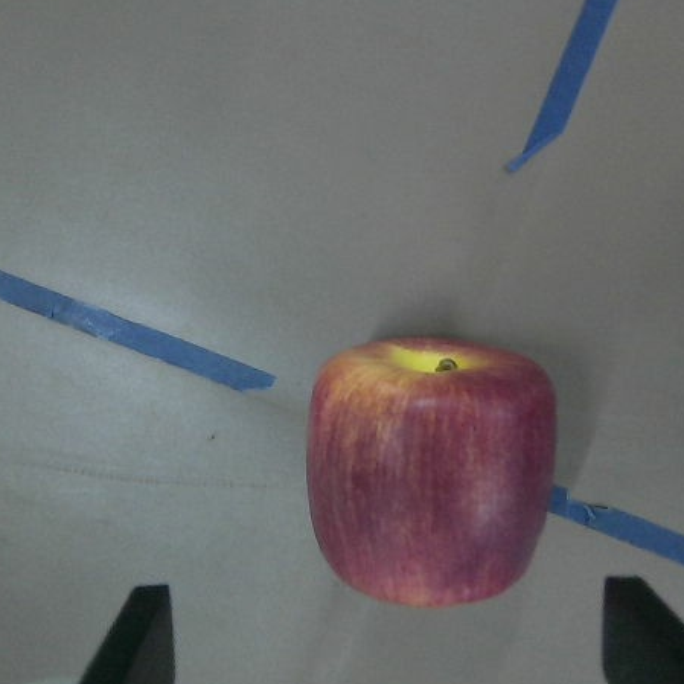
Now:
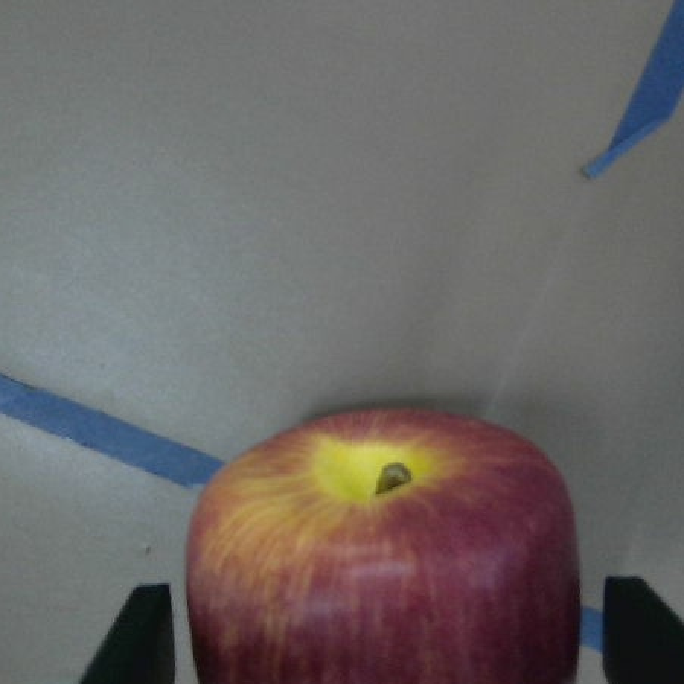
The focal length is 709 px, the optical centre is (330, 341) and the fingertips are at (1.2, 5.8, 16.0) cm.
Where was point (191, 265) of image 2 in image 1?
[243, 237]
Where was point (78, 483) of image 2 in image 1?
[165, 389]
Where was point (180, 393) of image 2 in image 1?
[236, 325]
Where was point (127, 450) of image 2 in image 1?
[199, 365]
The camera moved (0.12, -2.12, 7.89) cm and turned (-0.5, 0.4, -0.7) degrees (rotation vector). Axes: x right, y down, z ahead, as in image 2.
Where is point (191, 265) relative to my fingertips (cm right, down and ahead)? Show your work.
In image 1: (243, 237)
Lens distortion: small
With the camera's turn undone = (243, 237) rotated by (0.5, -0.4, 0.7) degrees = (239, 229)
Disparity in x = 239 - 191 = 48 px
Pixels from centre = 239 - 330 = -91 px
Depth = (focal length * move right - pixels from centre * move ahead) / disparity = (709 * 0.12 - (-91) * 7.89) / 48 = (85.08 - (-717.99)) / 48 = 803.07 / 48 = 16.7 cm
Right of the camera = (x - centre x) * depth / focal length = (191 - 330) * 16.7 / 709 = -3.3 cm
Down from the camera = (y - centre y) * depth / focal length = (265 - 341) * 16.7 / 709 = -1.8 cm
Offset = (right, down, depth) - fingertips = (-3.3, -1.8, 16.7) - (1.2, 5.8, 16.0) = (-4.5, -7.6, 0.7) cm
Is that point where the fingertips would close? no
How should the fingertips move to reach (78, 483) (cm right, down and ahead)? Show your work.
In image 1: (165, 389)
Lens distortion: small
With the camera's turn undone = (165, 389) rotated by (0.5, -0.4, 0.7) degrees = (159, 381)
Disparity in y = 381 - 483 = -102 px
Pixels from centre = 381 - 341 = 40 px
Depth = (focal length * move down - pixels from centre * move ahead) / disparity = (709 * (-2.12) - 40 * 7.89) / (-102) = (-1503.08 - 315.6) / (-102) = -1818.68 / (-102) = 17.8 cm
Right of the camera = (x - centre x) * depth / focal length = (78 - 330) * 17.8 / 709 = -6.3 cm
Down from the camera = (y - centre y) * depth / focal length = (483 - 341) * 17.8 / 709 = 3.6 cm
Offset = (right, down, depth) - fingertips = (-6.3, 3.6, 17.8) - (1.2, 5.8, 16.0) = (-7.5, -2.2, 1.8) cm
Is that point where the fingertips would close? no
